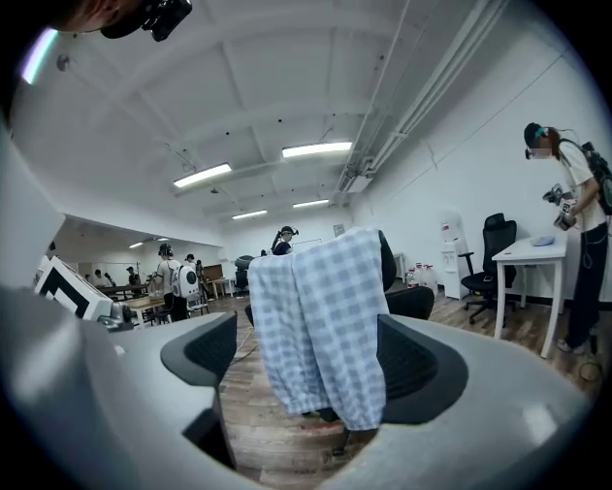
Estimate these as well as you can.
Identify the one closer to the camera: pixel column 326, row 249 or pixel column 381, row 171.

pixel column 326, row 249

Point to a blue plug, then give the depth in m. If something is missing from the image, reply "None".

None

Does this frame include the garment? Yes or no?

yes

So how far away from us is pixel column 419, row 221 in this picture (m)?

approx. 2.41 m

